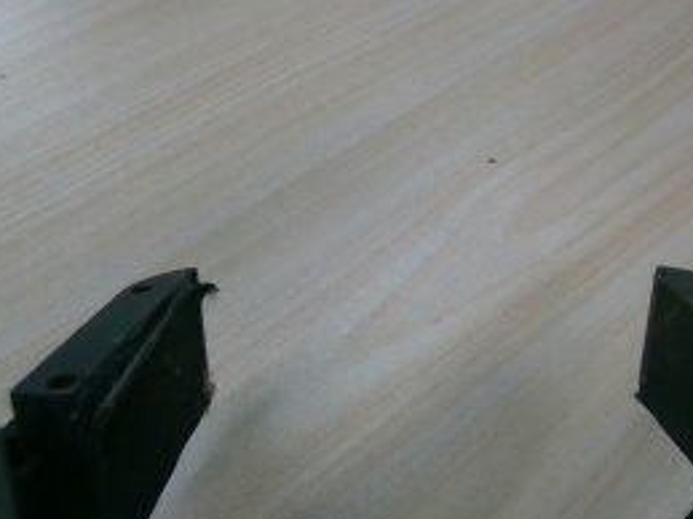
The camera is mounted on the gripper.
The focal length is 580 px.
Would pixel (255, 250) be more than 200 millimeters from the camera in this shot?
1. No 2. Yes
1
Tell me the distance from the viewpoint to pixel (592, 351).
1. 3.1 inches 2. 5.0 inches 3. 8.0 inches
2
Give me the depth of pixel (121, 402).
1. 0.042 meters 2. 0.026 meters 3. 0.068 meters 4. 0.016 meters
3
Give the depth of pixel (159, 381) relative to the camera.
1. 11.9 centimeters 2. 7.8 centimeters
2
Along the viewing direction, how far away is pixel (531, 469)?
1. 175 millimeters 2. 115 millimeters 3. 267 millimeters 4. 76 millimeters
2
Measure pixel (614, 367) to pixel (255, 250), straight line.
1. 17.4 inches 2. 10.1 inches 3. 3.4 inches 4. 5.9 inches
3
